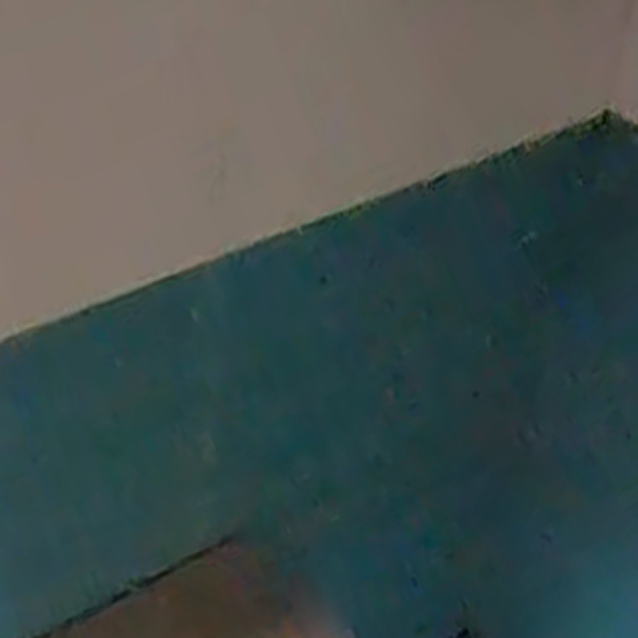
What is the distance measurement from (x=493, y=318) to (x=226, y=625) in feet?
0.945

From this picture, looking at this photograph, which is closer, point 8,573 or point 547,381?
point 8,573

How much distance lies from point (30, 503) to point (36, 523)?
17mm

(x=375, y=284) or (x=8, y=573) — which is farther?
(x=375, y=284)

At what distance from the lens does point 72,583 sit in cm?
76.5

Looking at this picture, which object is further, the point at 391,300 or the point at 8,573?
the point at 391,300

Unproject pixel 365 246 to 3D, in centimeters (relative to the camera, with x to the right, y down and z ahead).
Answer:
(3.0, -4.7, 87.7)

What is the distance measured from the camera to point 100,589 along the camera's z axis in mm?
781

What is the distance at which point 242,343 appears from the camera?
874 mm

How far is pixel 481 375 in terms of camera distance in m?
0.954

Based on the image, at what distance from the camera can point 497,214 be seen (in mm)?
901

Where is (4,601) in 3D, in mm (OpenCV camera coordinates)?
(-175, 157, 740)

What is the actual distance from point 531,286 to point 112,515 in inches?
13.10

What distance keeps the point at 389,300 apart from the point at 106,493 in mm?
253

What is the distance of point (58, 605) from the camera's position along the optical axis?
766mm

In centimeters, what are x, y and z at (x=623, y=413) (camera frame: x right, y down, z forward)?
(21.3, 6.7, 95.4)

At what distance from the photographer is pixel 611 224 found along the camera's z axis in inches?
35.58

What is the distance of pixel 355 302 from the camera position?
2.961ft

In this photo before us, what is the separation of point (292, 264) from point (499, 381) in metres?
0.197

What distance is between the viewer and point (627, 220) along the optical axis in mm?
899
